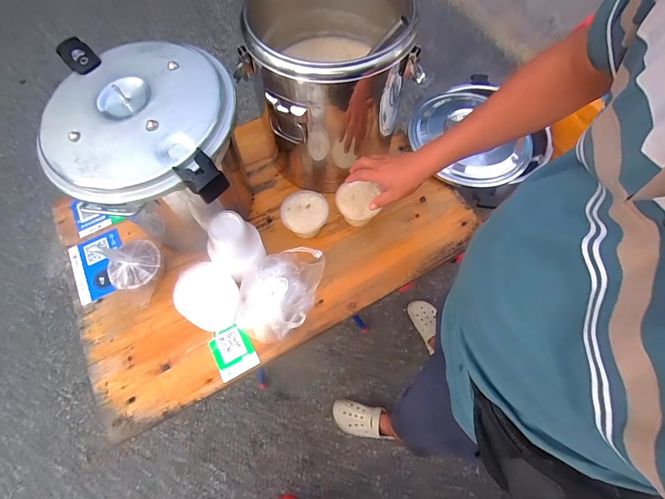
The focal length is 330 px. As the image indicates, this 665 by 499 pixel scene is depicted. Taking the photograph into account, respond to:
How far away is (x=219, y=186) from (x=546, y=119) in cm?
49.5

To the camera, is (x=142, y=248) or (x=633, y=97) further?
(x=142, y=248)

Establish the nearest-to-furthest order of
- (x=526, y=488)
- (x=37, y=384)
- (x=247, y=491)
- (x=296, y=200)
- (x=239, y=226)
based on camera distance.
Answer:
(x=526, y=488) < (x=239, y=226) < (x=296, y=200) < (x=247, y=491) < (x=37, y=384)

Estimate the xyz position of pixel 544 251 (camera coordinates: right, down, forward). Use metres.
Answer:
(0.201, 0.002, 0.331)

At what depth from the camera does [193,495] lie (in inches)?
47.47

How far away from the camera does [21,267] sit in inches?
61.25

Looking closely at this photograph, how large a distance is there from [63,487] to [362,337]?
4.158 ft

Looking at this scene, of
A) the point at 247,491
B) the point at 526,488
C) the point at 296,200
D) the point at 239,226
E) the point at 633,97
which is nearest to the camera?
the point at 633,97

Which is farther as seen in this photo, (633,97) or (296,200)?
(296,200)

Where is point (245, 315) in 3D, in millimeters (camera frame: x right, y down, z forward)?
(-183, 137, 684)

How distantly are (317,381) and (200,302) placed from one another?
0.858 metres

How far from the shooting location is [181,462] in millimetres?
1242

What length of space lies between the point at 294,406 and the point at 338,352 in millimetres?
275

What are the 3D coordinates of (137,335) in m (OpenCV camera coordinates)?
(-0.426, 0.187, 0.706)

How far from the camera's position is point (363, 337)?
1.458m

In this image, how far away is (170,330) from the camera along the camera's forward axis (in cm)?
71.3

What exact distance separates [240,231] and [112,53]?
1.298 ft

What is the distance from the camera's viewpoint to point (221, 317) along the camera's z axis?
0.701 metres

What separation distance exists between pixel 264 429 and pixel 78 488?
0.716m

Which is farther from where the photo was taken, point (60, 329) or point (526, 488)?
point (60, 329)

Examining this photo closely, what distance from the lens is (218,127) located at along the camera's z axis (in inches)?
21.55

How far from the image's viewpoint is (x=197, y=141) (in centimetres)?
52.4

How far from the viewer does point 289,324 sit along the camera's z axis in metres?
0.650
